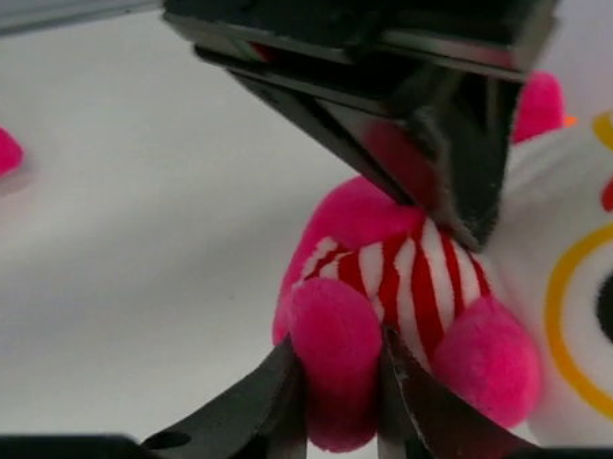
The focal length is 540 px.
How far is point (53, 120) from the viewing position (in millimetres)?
405

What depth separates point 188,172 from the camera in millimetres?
411

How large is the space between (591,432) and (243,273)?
280 mm

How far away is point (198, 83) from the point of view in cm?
46.0

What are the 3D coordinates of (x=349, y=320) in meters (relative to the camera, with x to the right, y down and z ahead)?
(0.010, 0.021, 0.122)

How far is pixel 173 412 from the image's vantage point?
0.317 meters

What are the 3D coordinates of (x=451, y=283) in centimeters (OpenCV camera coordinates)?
(3.9, 1.5, 14.0)

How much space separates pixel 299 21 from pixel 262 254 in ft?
1.026

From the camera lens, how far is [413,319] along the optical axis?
0.137 meters

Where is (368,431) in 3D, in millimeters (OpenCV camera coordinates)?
(15, 49, 125)

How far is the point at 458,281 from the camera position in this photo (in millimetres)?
141

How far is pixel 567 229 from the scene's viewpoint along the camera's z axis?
5.06 inches

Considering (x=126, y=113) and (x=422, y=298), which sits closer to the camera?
(x=422, y=298)

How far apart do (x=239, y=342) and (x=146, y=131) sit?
7.12 inches

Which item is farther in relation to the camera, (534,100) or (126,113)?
(126,113)

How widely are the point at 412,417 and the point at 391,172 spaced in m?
0.055

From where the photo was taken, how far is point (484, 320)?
0.442 ft

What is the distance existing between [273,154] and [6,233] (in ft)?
0.640

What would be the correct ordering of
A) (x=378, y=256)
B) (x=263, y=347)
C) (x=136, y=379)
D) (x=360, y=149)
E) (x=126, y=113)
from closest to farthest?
(x=360, y=149) < (x=378, y=256) < (x=136, y=379) < (x=263, y=347) < (x=126, y=113)

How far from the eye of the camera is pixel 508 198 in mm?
145

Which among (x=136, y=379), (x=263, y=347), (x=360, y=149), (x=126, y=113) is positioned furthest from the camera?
(x=126, y=113)

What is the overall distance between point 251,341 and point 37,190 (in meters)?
0.175
